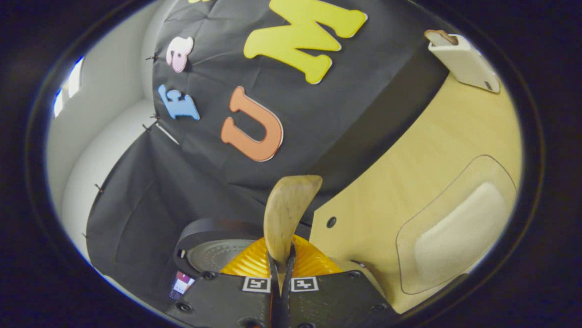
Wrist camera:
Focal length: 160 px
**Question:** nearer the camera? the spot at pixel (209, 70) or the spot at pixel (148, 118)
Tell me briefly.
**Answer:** The spot at pixel (209, 70) is the nearer one.

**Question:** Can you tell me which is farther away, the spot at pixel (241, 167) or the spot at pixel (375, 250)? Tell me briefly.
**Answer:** My answer is the spot at pixel (241, 167).

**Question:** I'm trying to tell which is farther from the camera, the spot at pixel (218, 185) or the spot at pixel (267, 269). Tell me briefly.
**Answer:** The spot at pixel (218, 185) is further away.

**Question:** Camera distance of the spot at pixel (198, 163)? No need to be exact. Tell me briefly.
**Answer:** Somewhere near 0.88 m.

